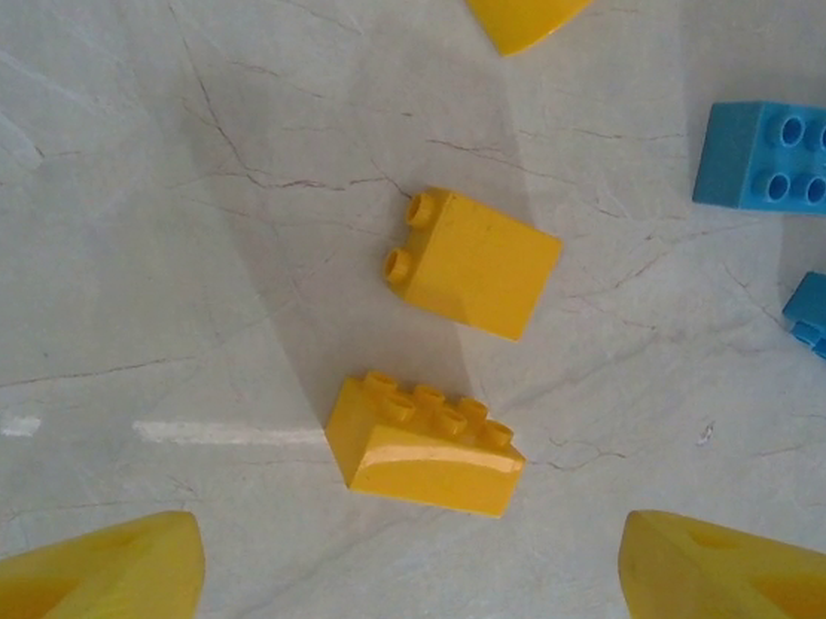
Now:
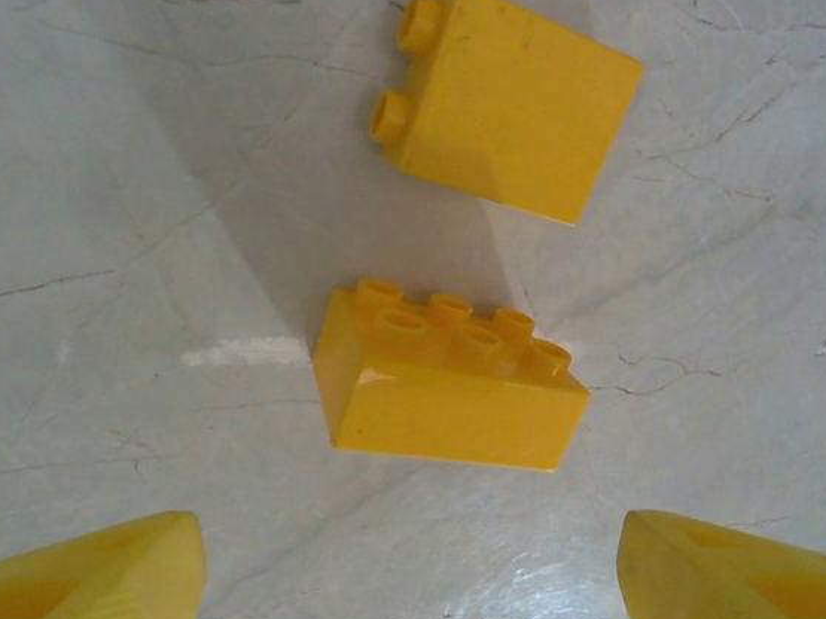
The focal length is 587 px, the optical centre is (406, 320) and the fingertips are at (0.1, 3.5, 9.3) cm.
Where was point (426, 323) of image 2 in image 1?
[414, 405]
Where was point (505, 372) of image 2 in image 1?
[468, 442]
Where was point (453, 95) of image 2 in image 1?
[441, 257]
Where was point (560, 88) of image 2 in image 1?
[509, 255]
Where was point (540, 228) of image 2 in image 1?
[494, 342]
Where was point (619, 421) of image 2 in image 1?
[550, 490]
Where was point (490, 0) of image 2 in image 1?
[467, 202]
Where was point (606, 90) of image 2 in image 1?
[538, 256]
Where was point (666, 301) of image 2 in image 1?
[583, 398]
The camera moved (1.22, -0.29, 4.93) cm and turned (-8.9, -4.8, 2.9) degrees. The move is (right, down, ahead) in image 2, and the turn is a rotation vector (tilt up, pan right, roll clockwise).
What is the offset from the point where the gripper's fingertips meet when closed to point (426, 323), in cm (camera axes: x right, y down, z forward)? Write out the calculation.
Same point in image 1: (414, 405)
Lens distortion: small
Corrected for the turn = (414, 405) rotated by (8.9, 4.8, -2.9) degrees = (465, 312)
Disparity in x = 465 - 426 = 39 px
Pixels from centre = 465 - 406 = 59 px
Depth = (focal length * move right - pixels from centre * move ahead) / disparity = (587 * 1.22 - 59 * 4.93) / 39 = (716.14 - 290.87) / 39 = 425.27 / 39 = 10.9 cm
Right of the camera = (x - centre x) * depth / focal length = (426 - 406) * 10.9 / 587 = 0.4 cm
Down from the camera = (y - centre y) * depth / focal length = (323 - 320) * 10.9 / 587 = 0.1 cm
From the fingertips = (right, down, depth) - fingertips = (0.4, 0.1, 10.9) - (0.1, 3.5, 9.3) = (0.3, -3.4, 1.6) cm
If I closed now, would that point be between the fingertips? no
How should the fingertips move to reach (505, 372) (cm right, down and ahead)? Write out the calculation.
Same point in image 1: (468, 442)
Lens distortion: small
Corrected for the turn = (468, 442) rotated by (8.9, 4.8, -2.9) degrees = (520, 346)
Disparity in y = 346 - 372 = -26 px
Pixels from centre = 346 - 320 = 26 px
Depth = (focal length * move down - pixels from centre * move ahead) / disparity = (587 * (-0.29) - 26 * 4.93) / (-26) = (-170.23 - 128.18) / (-26) = -298.41 / (-26) = 11.5 cm
Right of the camera = (x - centre x) * depth / focal length = (505 - 406) * 11.5 / 587 = 1.9 cm
Down from the camera = (y - centre y) * depth / focal length = (372 - 320) * 11.5 / 587 = 1.0 cm
From the fingertips = (right, down, depth) - fingertips = (1.9, 1.0, 11.5) - (0.1, 3.5, 9.3) = (1.8, -2.5, 2.2) cm
If I closed now, would that point be between the fingertips? no
